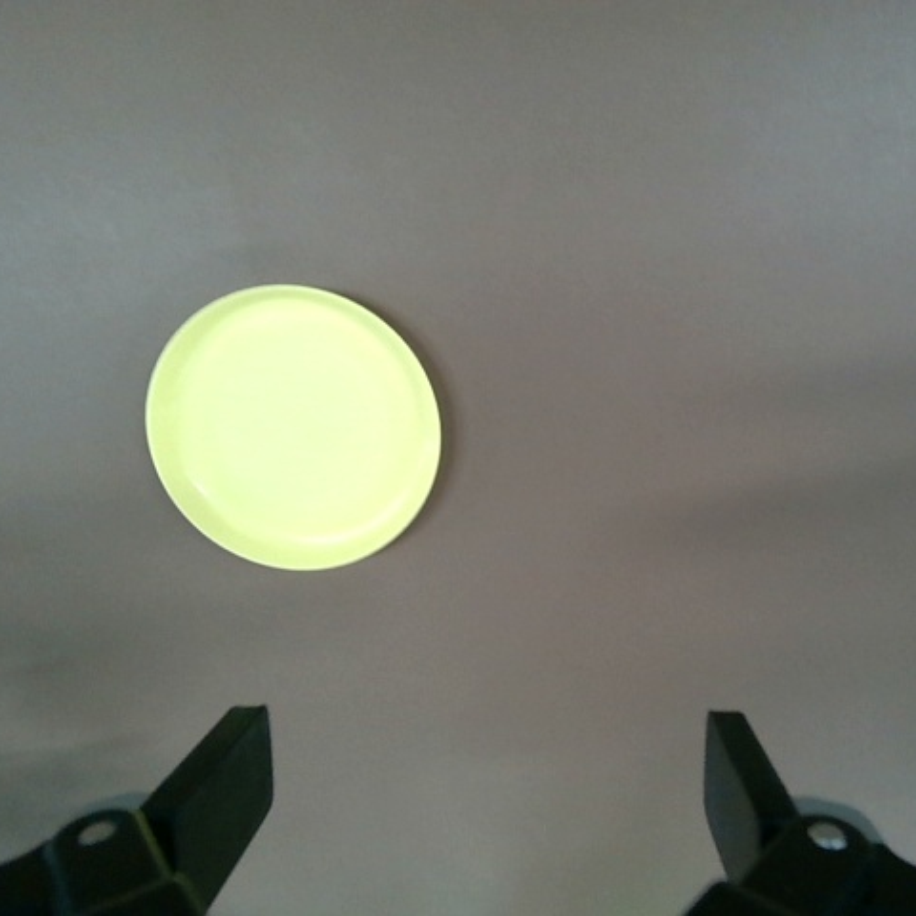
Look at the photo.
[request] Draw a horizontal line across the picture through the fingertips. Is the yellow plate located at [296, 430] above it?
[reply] Yes
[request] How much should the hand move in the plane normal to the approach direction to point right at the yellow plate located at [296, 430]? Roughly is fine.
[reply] Left: 15 centimetres, then up: 4 centimetres
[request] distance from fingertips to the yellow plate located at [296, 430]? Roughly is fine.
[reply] About 36 centimetres
